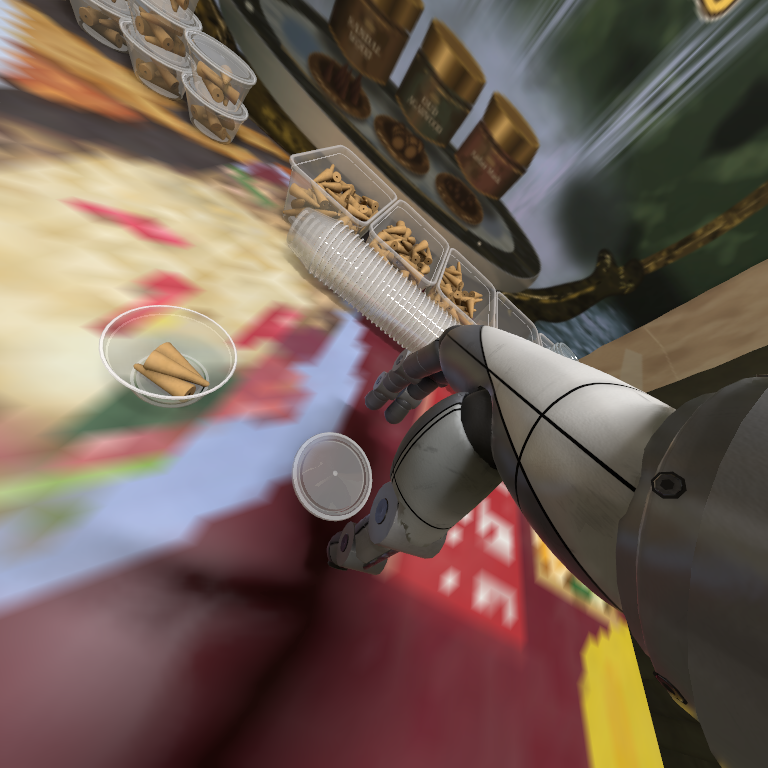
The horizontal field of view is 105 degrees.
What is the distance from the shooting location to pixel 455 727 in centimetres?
18.9

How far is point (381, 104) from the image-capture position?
0.376m

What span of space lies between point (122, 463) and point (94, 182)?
23.4 centimetres

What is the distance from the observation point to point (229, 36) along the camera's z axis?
0.372 metres

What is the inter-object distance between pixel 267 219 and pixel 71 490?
0.307 m

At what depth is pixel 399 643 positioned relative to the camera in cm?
19.4

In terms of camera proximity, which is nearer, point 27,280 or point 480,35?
point 27,280

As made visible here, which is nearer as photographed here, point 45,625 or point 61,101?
point 45,625

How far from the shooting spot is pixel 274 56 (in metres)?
0.373

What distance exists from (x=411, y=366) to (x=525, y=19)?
413 mm

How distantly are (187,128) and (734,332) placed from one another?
791 mm

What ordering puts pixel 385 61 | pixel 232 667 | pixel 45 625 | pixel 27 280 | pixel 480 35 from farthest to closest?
pixel 385 61
pixel 480 35
pixel 27 280
pixel 232 667
pixel 45 625

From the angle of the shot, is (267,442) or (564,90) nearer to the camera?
(267,442)

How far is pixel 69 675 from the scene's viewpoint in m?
0.118

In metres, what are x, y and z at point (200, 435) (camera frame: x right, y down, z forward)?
(-0.118, 0.033, 0.187)

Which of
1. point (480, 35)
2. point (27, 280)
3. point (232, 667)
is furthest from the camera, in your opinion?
point (480, 35)

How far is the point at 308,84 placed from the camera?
0.382 metres

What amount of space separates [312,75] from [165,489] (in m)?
0.505

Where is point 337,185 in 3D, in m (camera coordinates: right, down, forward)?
(-0.062, -0.266, 0.389)

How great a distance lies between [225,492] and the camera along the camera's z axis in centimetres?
18.0

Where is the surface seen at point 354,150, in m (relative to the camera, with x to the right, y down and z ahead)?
(-0.042, -0.335, 0.417)

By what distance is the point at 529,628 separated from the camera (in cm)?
26.1

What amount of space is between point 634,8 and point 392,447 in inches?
19.02
